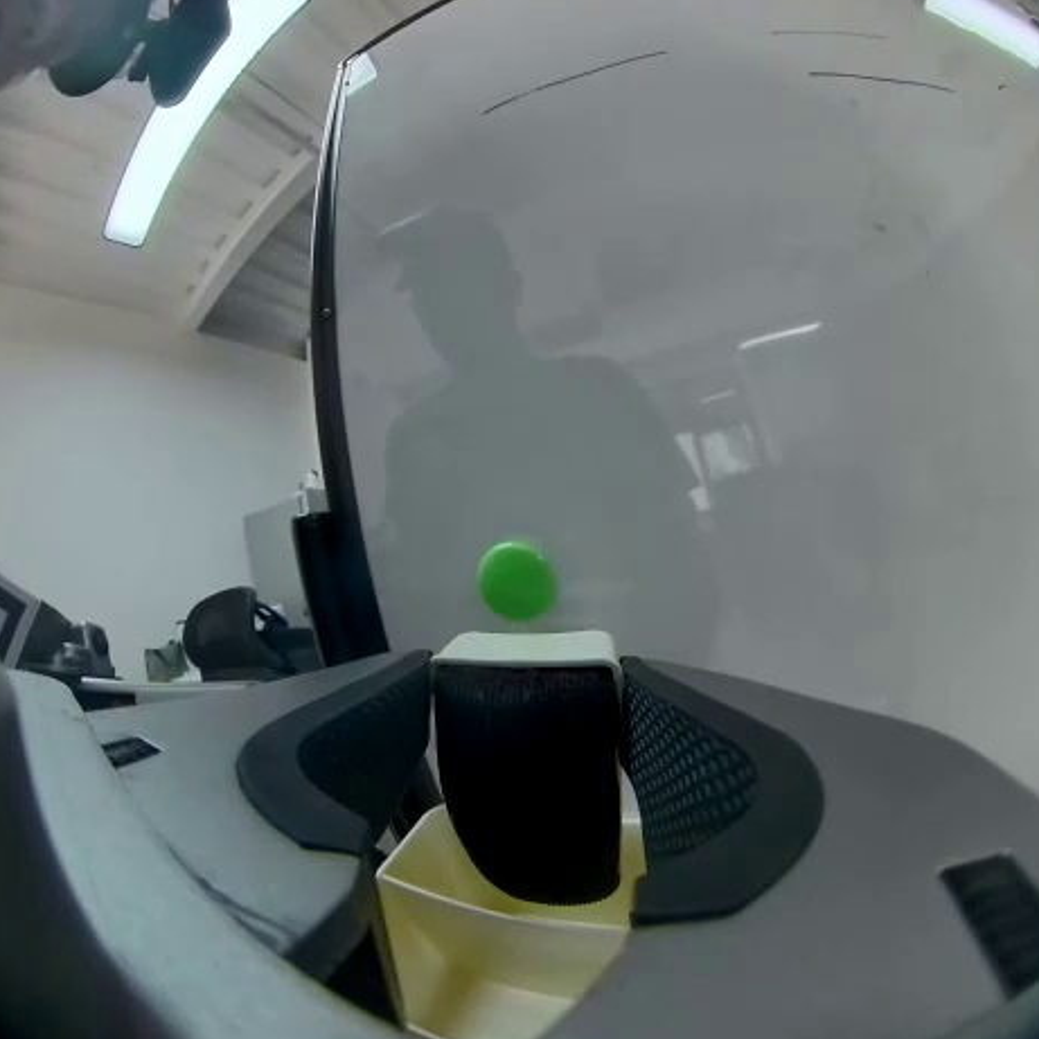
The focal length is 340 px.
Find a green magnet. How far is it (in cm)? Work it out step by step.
Pixel: (517, 578)
Opposite edges: (478, 581), (555, 581)
Size in the image = 555 − 478 = 77 px
Real size ≈ 3.1 cm
Depth = focal length × real size / size in the image = 340 × 3.1 / 77 = 13.7 cm
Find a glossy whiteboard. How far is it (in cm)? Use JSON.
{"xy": [783, 336], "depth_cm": 10.6}
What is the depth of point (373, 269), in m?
0.175
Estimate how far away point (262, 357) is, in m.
2.381
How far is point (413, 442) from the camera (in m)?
0.158
